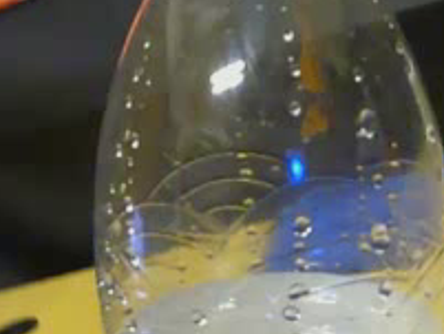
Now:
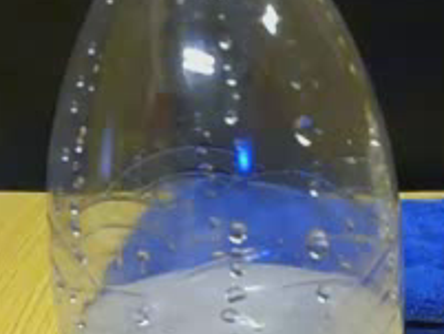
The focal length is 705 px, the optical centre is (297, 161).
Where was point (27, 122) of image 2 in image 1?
hidden
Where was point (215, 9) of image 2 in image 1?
moved
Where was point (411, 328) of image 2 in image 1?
out of view
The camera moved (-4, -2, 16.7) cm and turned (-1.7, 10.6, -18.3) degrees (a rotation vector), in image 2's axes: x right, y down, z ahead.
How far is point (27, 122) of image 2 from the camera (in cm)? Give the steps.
Same point in image 1: hidden, so can't triangulate
Depth ≈ 51.0 cm
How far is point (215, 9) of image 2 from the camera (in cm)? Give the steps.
Same point in image 1: it moved, so can't triangulate
Depth ≈ 9.7 cm
